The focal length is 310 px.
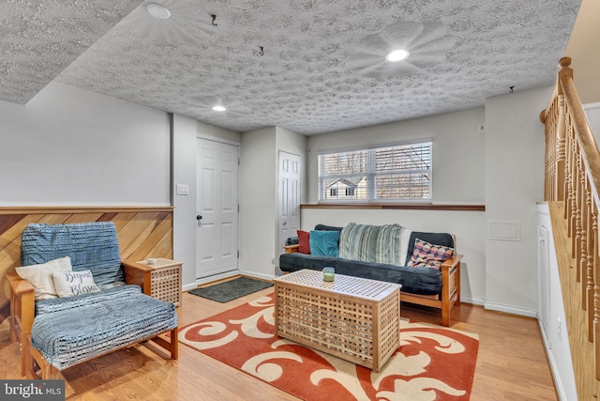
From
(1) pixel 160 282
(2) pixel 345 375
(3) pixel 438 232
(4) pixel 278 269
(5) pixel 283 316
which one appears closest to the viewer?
(2) pixel 345 375

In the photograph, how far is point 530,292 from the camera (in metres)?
3.08

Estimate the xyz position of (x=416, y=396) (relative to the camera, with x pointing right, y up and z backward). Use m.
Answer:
(0.70, -1.17, -1.83)

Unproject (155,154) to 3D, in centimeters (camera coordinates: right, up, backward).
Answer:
(-173, 55, -367)

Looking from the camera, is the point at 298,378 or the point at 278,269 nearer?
the point at 298,378

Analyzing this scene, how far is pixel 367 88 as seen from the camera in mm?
3041

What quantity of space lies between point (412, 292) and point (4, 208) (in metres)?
3.69

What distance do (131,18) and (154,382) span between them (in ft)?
7.41

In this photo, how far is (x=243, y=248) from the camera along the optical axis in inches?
189

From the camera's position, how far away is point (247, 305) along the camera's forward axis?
338cm

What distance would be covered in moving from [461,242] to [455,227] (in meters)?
0.19

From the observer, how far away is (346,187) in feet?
15.5

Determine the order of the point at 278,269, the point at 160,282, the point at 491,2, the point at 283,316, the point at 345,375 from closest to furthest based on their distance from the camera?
the point at 491,2
the point at 345,375
the point at 283,316
the point at 160,282
the point at 278,269

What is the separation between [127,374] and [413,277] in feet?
8.12

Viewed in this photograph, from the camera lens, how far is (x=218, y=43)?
85.0 inches

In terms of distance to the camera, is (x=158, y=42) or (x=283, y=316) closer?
(x=158, y=42)

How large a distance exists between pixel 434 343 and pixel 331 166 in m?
3.01

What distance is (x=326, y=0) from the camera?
1.70 m

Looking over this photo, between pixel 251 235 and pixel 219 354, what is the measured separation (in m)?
2.48

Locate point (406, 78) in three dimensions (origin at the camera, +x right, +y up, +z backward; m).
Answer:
(0.97, 1.11, -2.79)

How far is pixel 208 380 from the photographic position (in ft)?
6.53

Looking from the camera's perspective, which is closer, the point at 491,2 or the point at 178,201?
the point at 491,2

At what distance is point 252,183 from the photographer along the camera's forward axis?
4699mm
